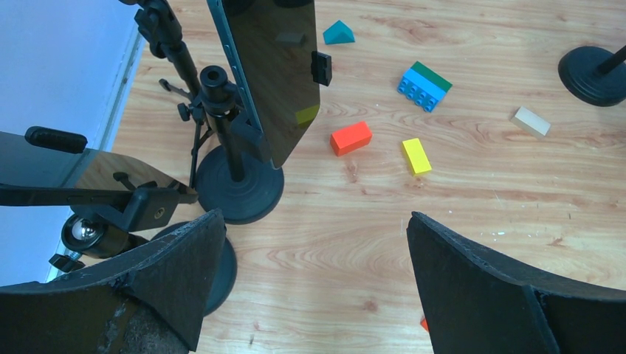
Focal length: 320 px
By how much should the gripper move forward to bring its tips level with the phone seen at (266,27)? Measure in inches. Answer in JSON. Answer: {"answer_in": 2.9}
Looking at the image, how far left or right of the fingertips is the phone seen at (266,27)? Measure in inches. Answer in JSON. Use signs: + is left. Answer: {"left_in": 1.0}
